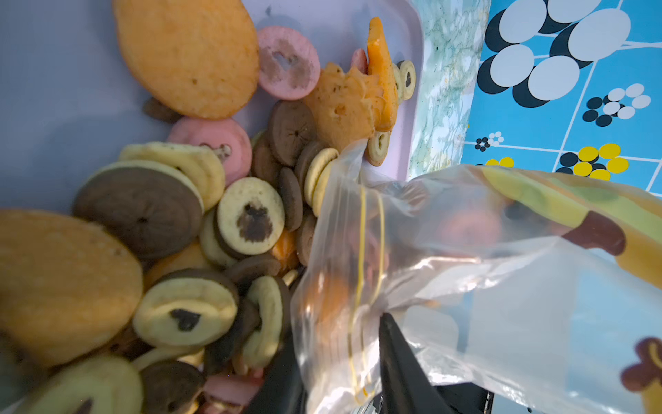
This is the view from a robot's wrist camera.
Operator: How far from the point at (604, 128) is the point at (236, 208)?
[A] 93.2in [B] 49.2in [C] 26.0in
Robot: [C]
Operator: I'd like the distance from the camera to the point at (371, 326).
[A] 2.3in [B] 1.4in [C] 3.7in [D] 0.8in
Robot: [C]
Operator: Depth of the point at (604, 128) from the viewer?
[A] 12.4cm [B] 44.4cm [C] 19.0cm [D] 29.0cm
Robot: [B]
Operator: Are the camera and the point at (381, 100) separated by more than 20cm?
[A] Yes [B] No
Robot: [B]
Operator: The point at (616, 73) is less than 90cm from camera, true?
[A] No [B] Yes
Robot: [B]
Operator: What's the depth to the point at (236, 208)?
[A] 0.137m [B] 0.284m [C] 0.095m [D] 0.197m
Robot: [C]
